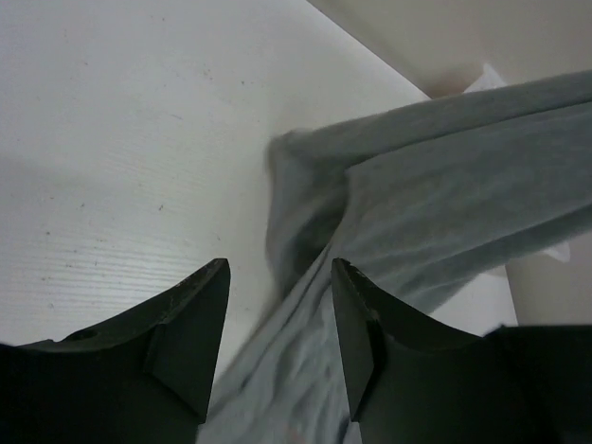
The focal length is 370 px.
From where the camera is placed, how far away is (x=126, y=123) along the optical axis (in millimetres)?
286

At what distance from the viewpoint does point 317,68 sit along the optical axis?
19.14 inches

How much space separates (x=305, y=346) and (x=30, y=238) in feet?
0.750

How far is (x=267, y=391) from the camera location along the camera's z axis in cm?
30.4

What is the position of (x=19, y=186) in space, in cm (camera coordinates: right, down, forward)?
(-17.3, -2.2, 22.6)

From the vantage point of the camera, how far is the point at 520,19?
1.929 ft

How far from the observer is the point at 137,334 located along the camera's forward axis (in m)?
0.073

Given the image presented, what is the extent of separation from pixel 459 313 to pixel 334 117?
347 mm

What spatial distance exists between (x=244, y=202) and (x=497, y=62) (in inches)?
23.67

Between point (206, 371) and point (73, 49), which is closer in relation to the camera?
point (206, 371)

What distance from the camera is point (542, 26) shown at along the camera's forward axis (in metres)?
0.601

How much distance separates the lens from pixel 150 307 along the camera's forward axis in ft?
0.303

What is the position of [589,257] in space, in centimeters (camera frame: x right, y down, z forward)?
(54.9, 6.7, 69.0)

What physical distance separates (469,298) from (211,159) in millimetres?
479

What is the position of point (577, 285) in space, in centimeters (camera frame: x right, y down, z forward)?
(52.9, 11.9, 69.4)

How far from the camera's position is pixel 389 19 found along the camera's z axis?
58.5 cm

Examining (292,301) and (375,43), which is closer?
(292,301)

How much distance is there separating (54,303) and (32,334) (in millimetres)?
20

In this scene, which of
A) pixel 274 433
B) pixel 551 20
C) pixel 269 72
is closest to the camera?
pixel 274 433

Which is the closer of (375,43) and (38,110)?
(38,110)

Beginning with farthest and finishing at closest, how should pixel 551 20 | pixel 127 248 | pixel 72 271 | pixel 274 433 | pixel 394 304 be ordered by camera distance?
pixel 551 20
pixel 274 433
pixel 127 248
pixel 72 271
pixel 394 304

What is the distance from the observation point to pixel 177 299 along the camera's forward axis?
97 mm

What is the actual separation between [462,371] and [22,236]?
257 mm
